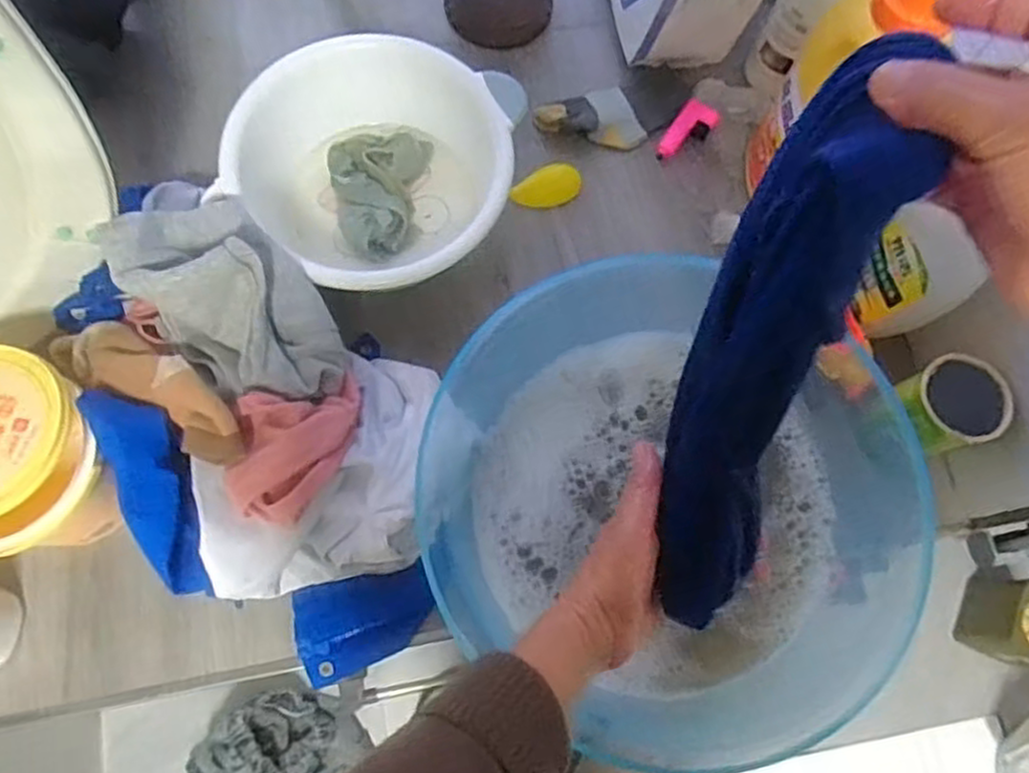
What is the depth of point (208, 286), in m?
0.54
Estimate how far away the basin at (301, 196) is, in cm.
68.7
